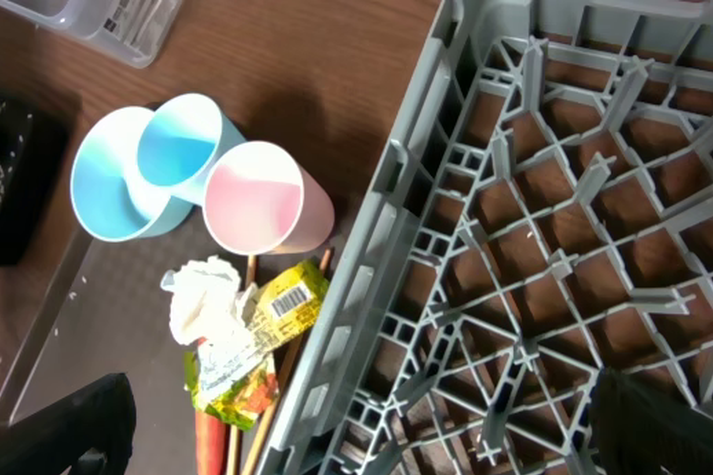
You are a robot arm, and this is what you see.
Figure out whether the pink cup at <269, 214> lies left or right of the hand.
left
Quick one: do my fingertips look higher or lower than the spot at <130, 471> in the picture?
higher
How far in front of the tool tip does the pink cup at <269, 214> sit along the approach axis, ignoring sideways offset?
about 0.249 m
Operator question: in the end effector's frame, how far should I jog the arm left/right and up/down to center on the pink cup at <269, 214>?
left 0.075 m, then down 0.049 m
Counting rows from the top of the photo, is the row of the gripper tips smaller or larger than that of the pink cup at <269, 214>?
larger
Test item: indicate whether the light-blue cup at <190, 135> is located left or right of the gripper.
left
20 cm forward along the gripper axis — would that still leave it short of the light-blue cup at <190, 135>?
yes
